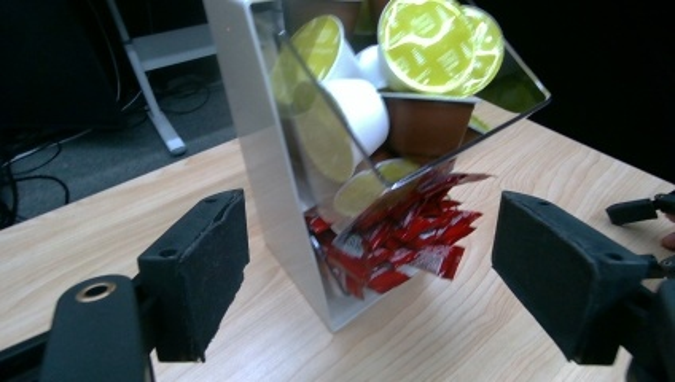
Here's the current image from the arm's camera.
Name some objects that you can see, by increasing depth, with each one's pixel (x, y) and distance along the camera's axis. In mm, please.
clear plastic dispenser: [303, 153]; 204 mm
red sachet: [317, 225]; 232 mm

